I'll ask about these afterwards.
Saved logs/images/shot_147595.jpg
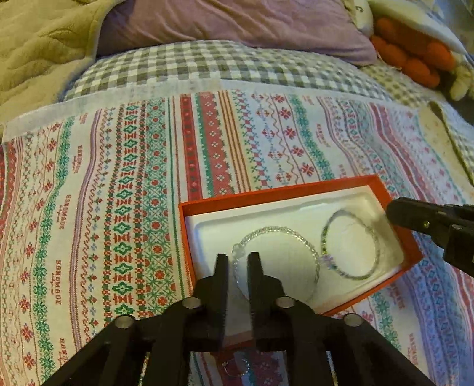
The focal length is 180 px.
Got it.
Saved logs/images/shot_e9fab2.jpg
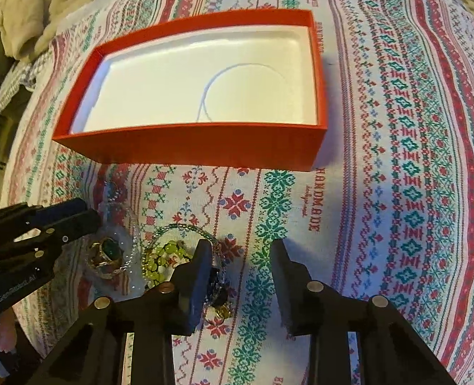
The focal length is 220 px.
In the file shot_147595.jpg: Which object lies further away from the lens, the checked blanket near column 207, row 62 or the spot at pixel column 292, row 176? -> The checked blanket near column 207, row 62.
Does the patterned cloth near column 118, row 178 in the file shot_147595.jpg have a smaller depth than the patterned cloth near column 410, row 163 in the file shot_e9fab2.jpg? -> Nope.
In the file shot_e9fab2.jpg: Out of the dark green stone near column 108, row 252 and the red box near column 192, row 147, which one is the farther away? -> The dark green stone.
